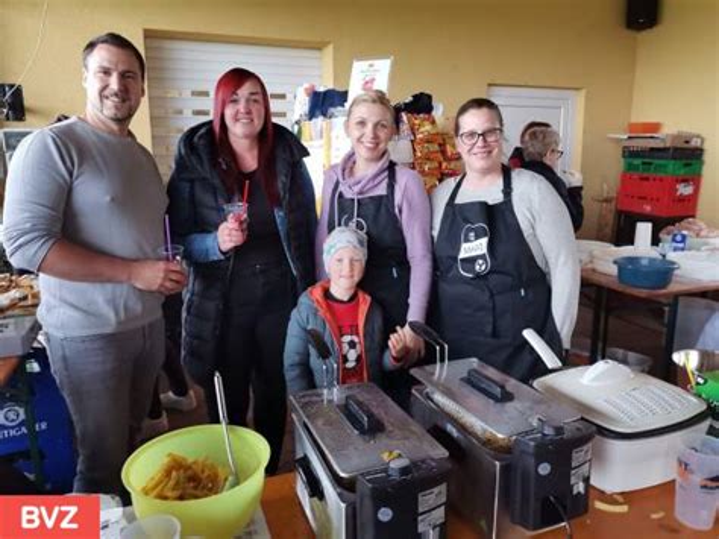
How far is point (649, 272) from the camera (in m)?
2.896
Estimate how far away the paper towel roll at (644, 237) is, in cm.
338.3
